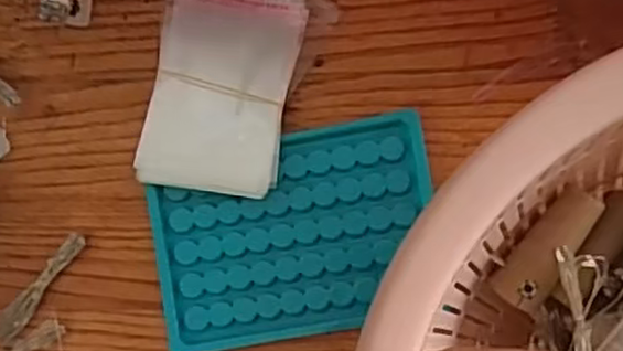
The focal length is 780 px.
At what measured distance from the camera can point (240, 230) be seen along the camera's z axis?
36.8 cm

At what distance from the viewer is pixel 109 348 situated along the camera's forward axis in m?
0.37

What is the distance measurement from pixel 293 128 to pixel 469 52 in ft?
0.30

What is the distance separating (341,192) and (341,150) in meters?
0.02

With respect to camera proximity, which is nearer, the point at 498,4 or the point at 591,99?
the point at 591,99

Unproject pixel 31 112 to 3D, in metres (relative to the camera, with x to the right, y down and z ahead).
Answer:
(-0.142, -0.032, 0.391)

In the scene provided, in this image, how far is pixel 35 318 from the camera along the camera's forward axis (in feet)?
1.21

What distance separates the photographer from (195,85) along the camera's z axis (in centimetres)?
37.2

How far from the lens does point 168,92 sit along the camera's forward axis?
371mm

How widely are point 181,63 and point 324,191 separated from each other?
9.2 centimetres

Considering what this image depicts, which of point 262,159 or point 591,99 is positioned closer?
point 591,99

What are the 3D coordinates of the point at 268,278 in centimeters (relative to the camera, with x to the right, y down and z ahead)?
(-2.1, 4.9, 36.3)

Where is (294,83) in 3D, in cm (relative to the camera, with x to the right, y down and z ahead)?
(-0.8, -4.4, 37.7)

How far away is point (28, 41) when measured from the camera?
0.40 metres

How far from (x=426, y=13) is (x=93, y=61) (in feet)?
0.55

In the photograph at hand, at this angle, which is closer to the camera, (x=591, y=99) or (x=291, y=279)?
(x=591, y=99)

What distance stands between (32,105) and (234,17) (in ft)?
0.37

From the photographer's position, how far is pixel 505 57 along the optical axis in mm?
376

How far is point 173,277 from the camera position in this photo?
365mm

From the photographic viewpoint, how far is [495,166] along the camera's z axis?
0.794ft

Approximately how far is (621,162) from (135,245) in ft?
0.72
